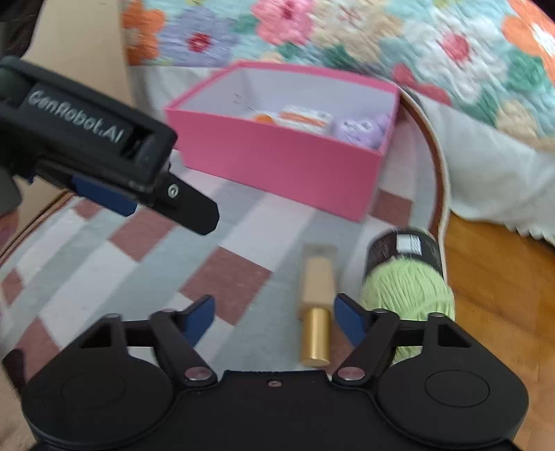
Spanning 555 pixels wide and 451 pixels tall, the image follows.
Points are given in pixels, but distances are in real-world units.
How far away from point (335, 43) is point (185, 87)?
303mm

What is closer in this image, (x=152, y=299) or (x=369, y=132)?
(x=152, y=299)

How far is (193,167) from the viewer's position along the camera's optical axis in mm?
371

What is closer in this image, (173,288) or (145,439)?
(145,439)

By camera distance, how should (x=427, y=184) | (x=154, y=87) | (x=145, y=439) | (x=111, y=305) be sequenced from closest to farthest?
(x=145, y=439)
(x=111, y=305)
(x=427, y=184)
(x=154, y=87)

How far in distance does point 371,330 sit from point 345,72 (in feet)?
1.297

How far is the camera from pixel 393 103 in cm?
33.6

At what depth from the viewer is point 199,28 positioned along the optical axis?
0.364 m

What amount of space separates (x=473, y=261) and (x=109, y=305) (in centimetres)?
45.2

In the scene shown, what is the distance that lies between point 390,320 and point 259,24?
52.4cm

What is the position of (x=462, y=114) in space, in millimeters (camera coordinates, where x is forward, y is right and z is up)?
(257, 256, 169)

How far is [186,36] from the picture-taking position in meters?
0.371

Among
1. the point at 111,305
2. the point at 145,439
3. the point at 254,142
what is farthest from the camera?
the point at 254,142

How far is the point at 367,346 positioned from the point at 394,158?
388 millimetres

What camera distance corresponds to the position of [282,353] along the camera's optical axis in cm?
21.4

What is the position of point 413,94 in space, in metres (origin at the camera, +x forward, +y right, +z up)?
(0.302, 0.206, 0.213)

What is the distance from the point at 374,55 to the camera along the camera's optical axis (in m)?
0.298

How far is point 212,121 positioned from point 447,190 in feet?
1.059

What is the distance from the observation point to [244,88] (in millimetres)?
437

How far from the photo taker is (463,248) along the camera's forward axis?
0.980ft

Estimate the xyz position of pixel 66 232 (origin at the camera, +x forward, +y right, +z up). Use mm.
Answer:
(296, -301, 10)

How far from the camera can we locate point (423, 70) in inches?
10.23

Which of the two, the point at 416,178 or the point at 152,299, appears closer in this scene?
the point at 152,299
